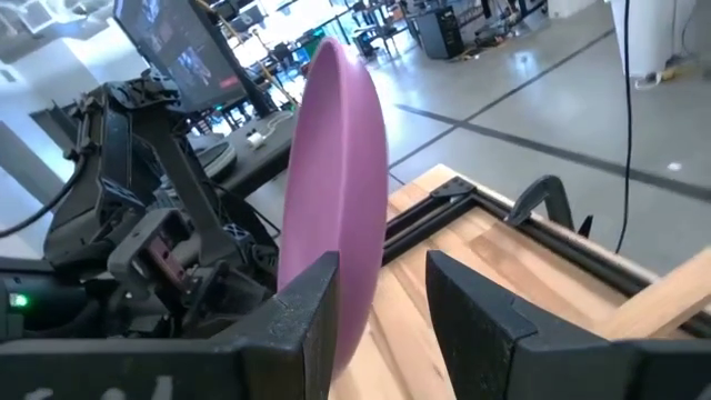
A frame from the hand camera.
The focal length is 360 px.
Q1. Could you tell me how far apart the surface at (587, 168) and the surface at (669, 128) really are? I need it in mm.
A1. They're about 441 millimeters apart.

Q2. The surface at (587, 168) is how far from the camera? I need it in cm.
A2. About 185.9 centimeters.

